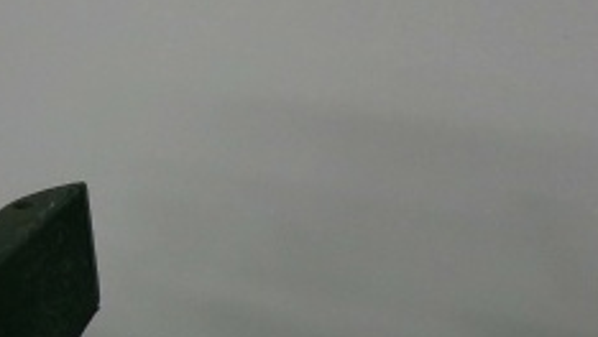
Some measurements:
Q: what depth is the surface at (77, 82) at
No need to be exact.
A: 17 centimetres
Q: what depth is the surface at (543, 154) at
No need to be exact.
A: 14 centimetres
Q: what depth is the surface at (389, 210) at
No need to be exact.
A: 13 centimetres
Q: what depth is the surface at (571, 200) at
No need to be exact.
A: 13 centimetres
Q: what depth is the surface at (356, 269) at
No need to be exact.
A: 12 centimetres
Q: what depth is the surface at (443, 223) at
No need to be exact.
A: 13 centimetres
